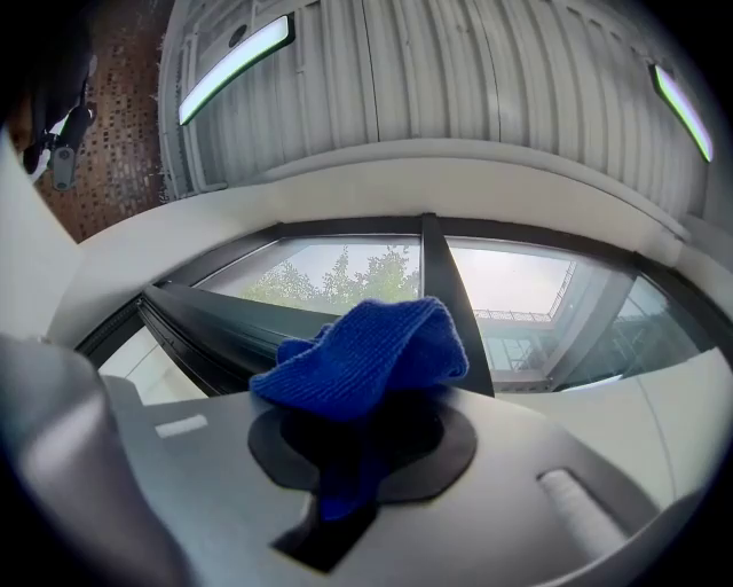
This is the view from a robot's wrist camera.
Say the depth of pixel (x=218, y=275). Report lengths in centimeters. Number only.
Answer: 67.1
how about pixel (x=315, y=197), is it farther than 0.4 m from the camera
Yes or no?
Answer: yes
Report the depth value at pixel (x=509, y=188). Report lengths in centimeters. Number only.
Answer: 62.4
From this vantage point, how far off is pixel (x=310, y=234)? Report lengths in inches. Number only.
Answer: 40.5
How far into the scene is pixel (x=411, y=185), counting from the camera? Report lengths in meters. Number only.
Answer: 0.761
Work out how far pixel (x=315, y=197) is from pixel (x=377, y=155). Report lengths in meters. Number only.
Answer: 0.421
